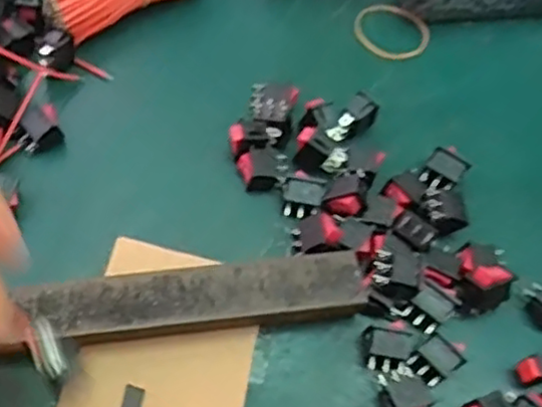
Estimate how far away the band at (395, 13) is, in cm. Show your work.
Opposite edges: (353, 32), (430, 32)
True size ≈ 4.8 cm
Size in pixels = 430 − 353 = 77 px
Focal length ≈ 660 px
Depth = focal length × true size ÷ size in pixels = 660 × 4.8 ÷ 77 = 41.1 cm
